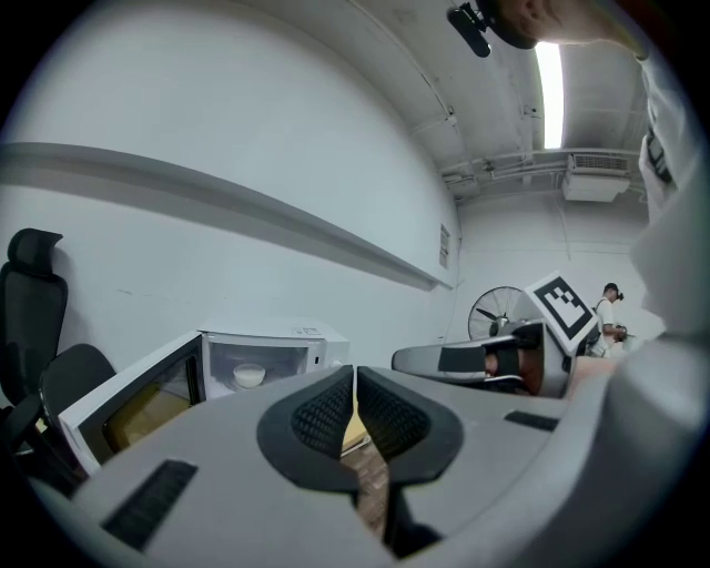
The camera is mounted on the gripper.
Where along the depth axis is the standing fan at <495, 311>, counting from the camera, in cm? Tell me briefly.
Close to 150.0 cm.
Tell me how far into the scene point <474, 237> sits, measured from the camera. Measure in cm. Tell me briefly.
About 254.8 cm from the camera.
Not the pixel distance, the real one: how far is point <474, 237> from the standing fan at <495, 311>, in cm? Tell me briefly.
That's roughly 163.5 cm.
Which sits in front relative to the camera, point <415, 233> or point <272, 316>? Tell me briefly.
Pretty sure it's point <272, 316>.
